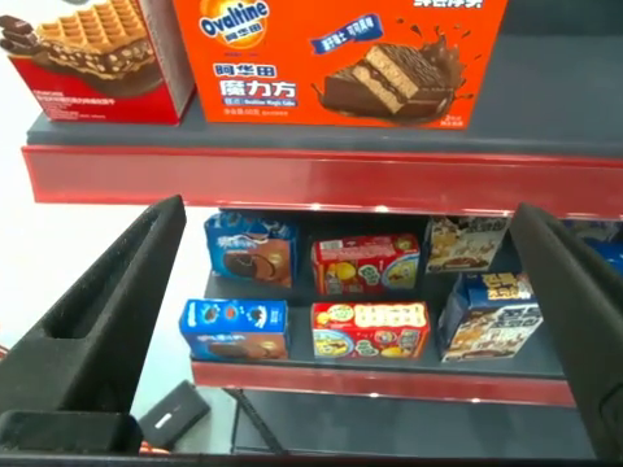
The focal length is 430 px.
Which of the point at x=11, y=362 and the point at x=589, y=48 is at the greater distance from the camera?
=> the point at x=589, y=48
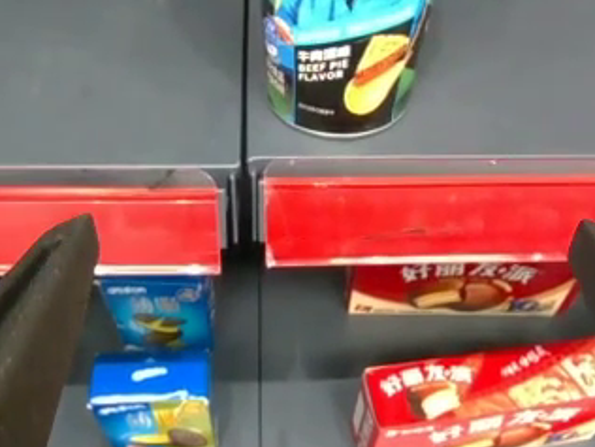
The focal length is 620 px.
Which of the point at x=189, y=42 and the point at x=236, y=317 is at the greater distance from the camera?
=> the point at x=236, y=317
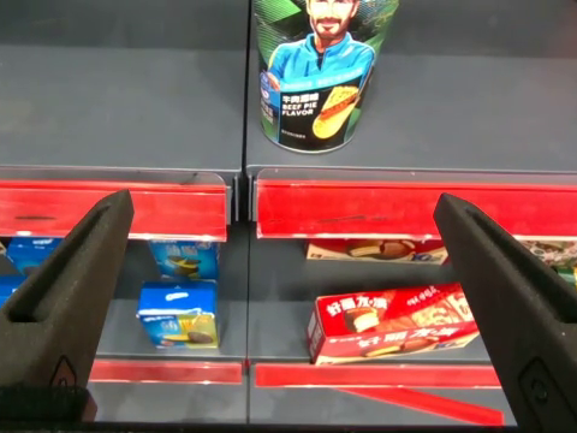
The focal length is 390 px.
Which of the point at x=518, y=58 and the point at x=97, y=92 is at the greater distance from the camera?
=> the point at x=518, y=58
